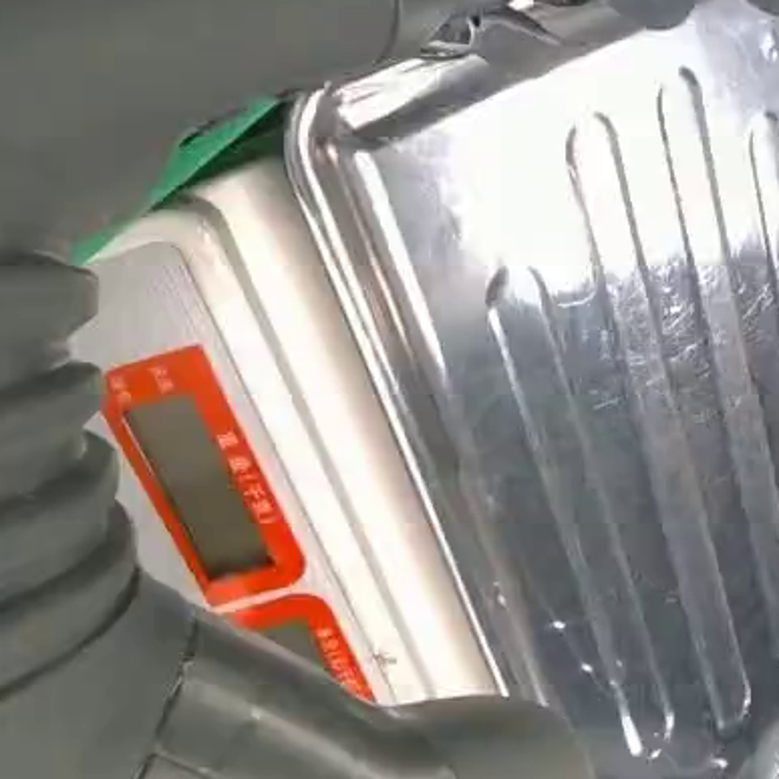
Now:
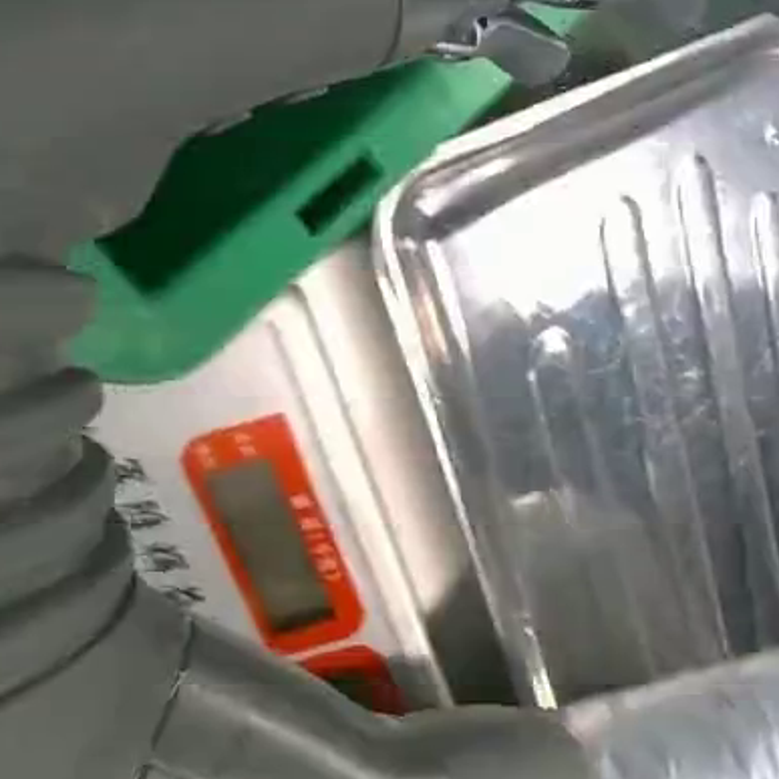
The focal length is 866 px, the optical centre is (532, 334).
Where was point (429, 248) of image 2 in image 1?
[358, 159]
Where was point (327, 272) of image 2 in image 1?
[239, 189]
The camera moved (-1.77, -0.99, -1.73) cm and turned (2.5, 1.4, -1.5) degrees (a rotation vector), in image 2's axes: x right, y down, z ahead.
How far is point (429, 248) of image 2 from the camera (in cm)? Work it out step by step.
Match in image 1: (358, 159)
Lens distortion: small
With the camera's turn undone = (358, 159) rotated by (-2.5, -1.4, 1.5) degrees = (341, 192)
Shift in x = 341 − 429 = -88 px
Pixels from centre = 341 − 532 = -191 px
Depth = (focal length × move right − pixels from centre × move ahead) / shift = (866 × (-1.77) − (-191) × (-1.73)) / (-88) = (-1532.82 − 330.43) / (-88) = -1863.25 / (-88) = 21.2 cm
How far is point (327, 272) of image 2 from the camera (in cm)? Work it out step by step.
Match in image 1: (239, 189)
Lens distortion: small
With the camera's turn undone = (239, 189) rotated by (-2.5, -1.4, 1.5) degrees = (221, 219)
Shift in x = 221 − 327 = -106 px
Pixels from centre = 221 − 532 = -311 px
Depth = (focal length × move right − pixels from centre × move ahead) / shift = (866 × (-1.77) − (-311) × (-1.73)) / (-106) = (-1532.82 − 538.03) / (-106) = -2070.85 / (-106) = 19.5 cm
